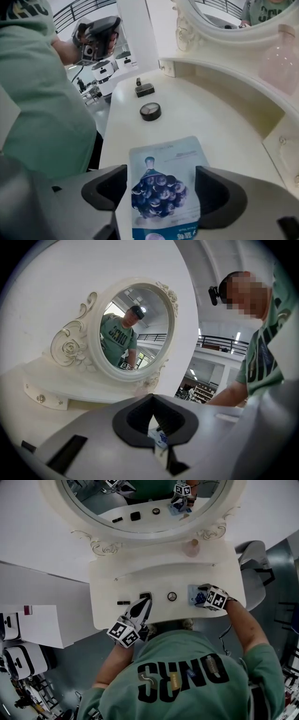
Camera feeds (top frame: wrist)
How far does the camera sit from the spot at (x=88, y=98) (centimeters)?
It's about 282 cm away.
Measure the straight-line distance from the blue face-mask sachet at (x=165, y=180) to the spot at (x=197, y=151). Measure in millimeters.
Best guess: 71 mm.
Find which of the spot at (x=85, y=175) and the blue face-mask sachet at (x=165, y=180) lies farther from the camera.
The more distant is the blue face-mask sachet at (x=165, y=180).
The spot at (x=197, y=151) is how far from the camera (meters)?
The spot at (x=197, y=151) sits about 0.12 m away.
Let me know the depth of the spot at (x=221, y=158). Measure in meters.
Maybe 0.10 m.
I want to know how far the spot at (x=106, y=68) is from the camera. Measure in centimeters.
Estimated at 184 cm.
